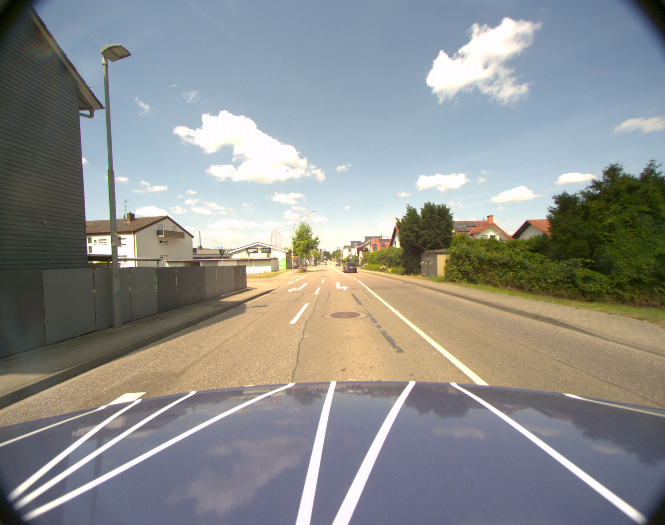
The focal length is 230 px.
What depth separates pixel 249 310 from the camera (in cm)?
885

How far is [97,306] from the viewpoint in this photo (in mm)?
5316

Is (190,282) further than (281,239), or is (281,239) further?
(281,239)

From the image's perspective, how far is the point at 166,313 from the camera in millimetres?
7497

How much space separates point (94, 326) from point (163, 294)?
84.6 inches

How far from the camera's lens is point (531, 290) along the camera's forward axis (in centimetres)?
1335

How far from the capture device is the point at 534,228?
3888cm

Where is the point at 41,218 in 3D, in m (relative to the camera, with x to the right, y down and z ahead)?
(-8.36, -1.33, 6.68)

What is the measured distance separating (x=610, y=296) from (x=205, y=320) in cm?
1928

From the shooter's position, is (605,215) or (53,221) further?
(605,215)

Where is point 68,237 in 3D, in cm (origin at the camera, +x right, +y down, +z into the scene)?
(-833, -88, 734)

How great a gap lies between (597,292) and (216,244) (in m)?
26.2

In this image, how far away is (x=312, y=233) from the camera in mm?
39587

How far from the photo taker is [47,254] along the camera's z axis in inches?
268

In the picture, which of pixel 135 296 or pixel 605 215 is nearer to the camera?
pixel 135 296

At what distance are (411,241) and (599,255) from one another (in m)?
10.7

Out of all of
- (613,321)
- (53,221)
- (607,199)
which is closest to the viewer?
(613,321)

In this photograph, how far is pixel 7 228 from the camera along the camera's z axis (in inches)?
236

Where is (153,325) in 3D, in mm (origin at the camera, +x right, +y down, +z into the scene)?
(-5010, 1668, 6493)

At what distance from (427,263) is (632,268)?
10.5 m

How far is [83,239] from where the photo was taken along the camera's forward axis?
773cm

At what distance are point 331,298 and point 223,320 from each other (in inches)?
199

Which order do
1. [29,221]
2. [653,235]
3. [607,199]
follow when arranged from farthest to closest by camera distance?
[607,199]
[653,235]
[29,221]
